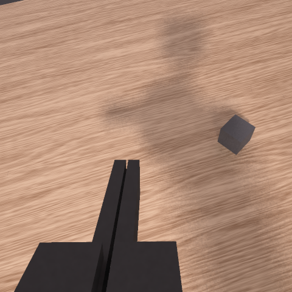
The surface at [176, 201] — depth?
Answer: Its depth is about 26.2 centimetres.
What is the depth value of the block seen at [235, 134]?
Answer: Roughly 26.6 centimetres from the viewpoint.
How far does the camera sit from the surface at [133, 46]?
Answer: I'd say 38.8 centimetres.
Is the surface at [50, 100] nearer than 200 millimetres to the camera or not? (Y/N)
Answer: N
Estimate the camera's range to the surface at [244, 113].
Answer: That's 30.8 centimetres.
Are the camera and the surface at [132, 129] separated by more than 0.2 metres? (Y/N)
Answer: Y
